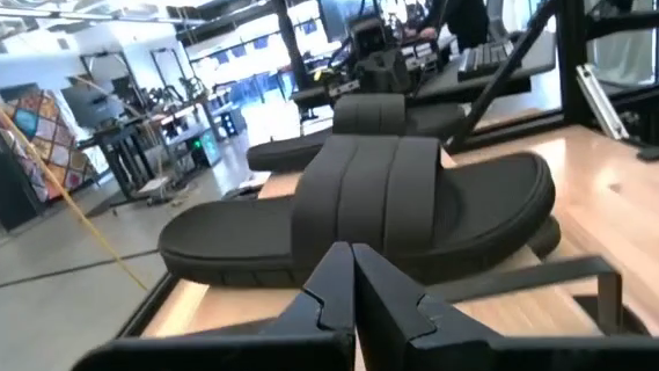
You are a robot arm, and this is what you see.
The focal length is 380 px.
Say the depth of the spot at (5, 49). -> 438.7 centimetres
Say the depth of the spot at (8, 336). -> 237.9 centimetres
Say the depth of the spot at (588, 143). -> 62.0 centimetres
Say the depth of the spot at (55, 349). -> 210.3 centimetres
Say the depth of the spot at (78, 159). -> 503.1 centimetres
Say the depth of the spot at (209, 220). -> 26.9 centimetres
